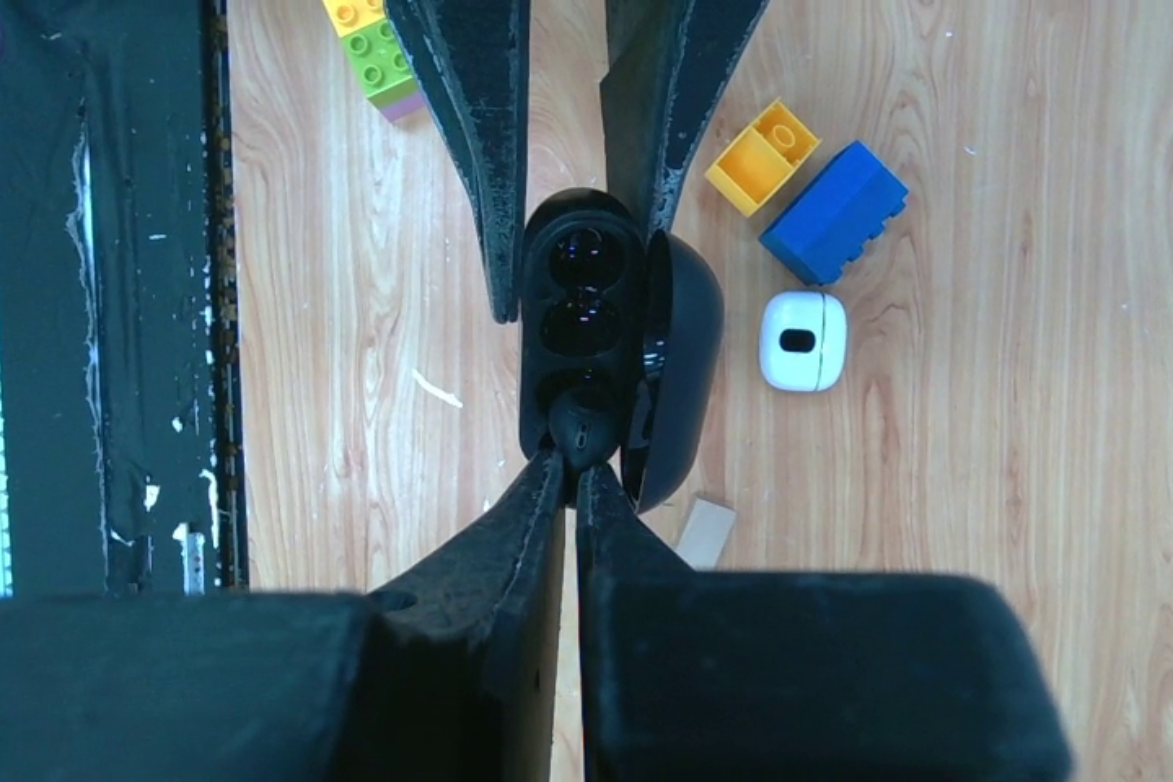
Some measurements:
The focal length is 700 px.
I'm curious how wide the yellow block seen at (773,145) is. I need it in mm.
31 mm
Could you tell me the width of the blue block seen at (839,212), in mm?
42 mm
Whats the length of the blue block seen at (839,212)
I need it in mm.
69 mm
